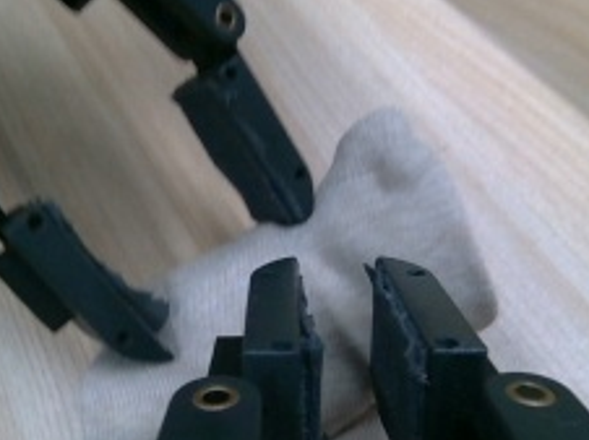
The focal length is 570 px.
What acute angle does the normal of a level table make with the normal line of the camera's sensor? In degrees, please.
32 deg
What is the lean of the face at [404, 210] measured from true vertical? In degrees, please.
63 deg
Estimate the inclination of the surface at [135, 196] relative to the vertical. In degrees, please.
90 deg
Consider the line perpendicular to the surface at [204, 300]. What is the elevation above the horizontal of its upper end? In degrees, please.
90 deg
